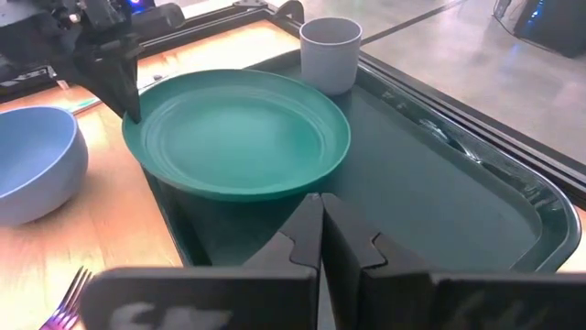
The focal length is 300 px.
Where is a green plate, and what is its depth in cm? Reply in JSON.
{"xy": [239, 137], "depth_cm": 38.0}
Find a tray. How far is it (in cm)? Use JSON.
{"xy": [456, 201], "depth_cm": 31.2}
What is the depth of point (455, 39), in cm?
253.3
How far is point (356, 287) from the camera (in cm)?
6.5
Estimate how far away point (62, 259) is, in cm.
29.0
